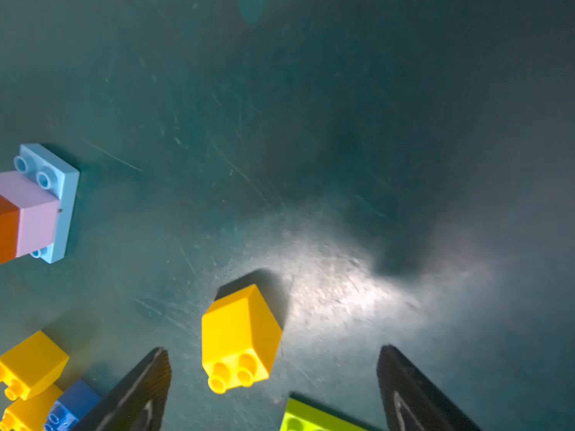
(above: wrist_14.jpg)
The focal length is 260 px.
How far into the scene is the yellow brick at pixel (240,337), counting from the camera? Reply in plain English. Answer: Estimated at 11.7 cm.
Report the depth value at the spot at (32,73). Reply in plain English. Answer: Roughly 13.1 cm.
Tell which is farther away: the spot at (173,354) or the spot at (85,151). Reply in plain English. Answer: the spot at (173,354)
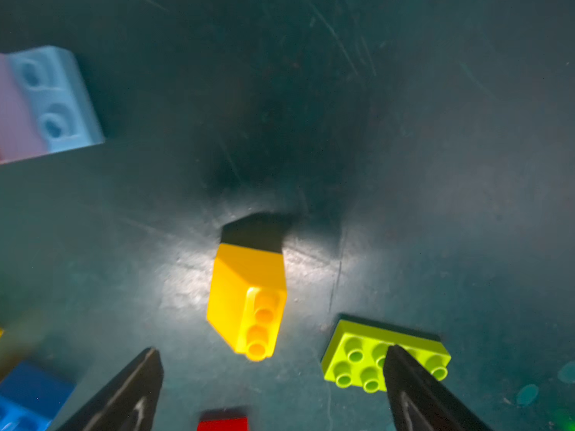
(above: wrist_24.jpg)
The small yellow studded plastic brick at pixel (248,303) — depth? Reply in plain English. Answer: Close to 9.5 cm.
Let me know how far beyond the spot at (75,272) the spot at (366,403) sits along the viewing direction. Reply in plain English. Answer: Estimated 5.0 cm.
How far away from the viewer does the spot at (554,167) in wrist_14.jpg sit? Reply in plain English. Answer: Somewhere near 10.1 cm.
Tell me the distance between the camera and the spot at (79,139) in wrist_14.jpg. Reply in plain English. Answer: Estimated at 13.7 cm.
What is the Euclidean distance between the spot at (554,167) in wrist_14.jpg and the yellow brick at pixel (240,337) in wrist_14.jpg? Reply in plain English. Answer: ~13.6 cm
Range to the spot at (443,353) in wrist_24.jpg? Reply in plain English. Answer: Looks like 14.7 cm.
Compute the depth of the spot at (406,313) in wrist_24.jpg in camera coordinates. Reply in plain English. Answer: Its depth is about 14.5 cm.
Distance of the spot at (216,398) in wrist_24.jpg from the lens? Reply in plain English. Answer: Close to 15.2 cm.
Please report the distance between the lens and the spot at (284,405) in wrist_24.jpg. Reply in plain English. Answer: Roughly 15.9 cm from the viewpoint.
